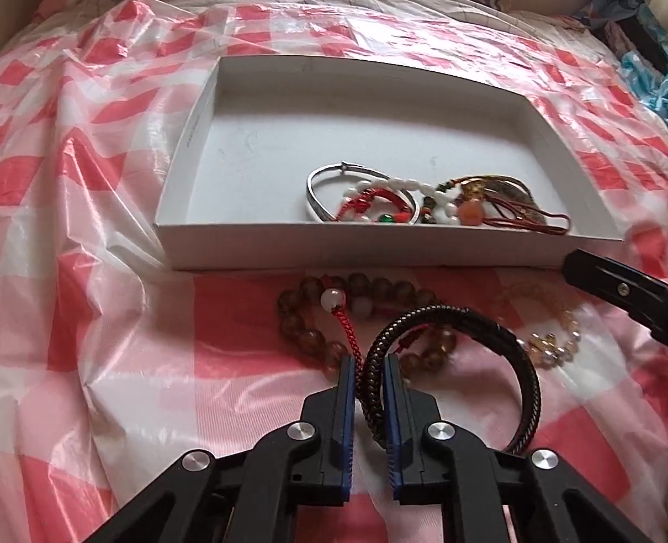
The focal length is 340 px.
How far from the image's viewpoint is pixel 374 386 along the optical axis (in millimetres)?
114

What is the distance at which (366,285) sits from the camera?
6.40 inches

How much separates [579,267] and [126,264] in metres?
0.227

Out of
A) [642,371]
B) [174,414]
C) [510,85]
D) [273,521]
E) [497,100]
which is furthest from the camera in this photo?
[510,85]

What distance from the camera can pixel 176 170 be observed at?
0.160 meters

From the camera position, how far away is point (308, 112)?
24.5cm

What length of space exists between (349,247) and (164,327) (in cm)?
9.2

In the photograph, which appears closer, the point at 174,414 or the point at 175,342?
the point at 174,414

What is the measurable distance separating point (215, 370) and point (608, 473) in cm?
18.7

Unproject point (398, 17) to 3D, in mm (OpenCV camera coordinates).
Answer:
(110, -480, 504)

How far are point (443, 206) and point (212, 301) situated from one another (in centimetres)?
14.3

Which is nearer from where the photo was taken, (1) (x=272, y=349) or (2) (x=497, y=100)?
(1) (x=272, y=349)

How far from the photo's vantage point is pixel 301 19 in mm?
435

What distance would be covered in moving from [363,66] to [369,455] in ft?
0.900

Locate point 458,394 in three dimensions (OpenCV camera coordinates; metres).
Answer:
(0.055, 0.055, 0.137)

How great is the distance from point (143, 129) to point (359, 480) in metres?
0.260

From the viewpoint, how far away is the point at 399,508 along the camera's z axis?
9.7 cm

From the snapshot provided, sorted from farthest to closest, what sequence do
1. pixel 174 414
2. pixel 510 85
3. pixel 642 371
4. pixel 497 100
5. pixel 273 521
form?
pixel 510 85
pixel 497 100
pixel 642 371
pixel 174 414
pixel 273 521

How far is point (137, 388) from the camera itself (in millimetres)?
107

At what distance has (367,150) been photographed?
23.0 cm

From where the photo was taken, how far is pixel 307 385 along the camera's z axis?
0.134 meters

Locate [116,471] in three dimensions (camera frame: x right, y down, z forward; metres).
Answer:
(-0.076, 0.066, 0.083)

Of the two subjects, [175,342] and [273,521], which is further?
[175,342]
